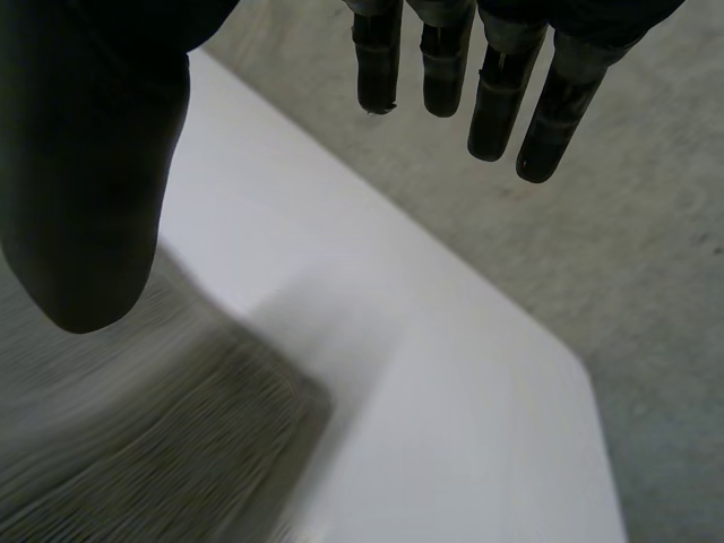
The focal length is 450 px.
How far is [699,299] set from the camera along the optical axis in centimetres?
54.4

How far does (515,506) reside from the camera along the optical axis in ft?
1.035

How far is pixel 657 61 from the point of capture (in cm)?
47.7

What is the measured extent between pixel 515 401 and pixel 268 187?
0.318 meters

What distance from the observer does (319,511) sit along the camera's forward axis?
229 mm

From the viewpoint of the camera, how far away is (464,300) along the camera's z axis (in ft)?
1.713

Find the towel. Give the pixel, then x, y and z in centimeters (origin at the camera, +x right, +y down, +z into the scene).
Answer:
(148,454), at (-9.7, 8.6, 20.4)

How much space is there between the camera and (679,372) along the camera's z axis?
0.582m

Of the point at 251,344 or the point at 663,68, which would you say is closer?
the point at 251,344

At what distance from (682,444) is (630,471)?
8.5 centimetres

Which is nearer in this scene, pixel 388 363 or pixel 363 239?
pixel 388 363

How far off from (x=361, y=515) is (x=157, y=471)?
0.358 ft

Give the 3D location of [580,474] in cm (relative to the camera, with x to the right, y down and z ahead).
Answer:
(20.2, 18.7, 40.0)

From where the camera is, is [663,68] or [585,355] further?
[585,355]

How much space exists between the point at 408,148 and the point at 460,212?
0.110m

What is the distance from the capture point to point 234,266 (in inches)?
13.27

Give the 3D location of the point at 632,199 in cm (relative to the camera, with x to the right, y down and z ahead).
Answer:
(33.0, -8.2, 53.0)

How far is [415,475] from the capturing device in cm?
28.1
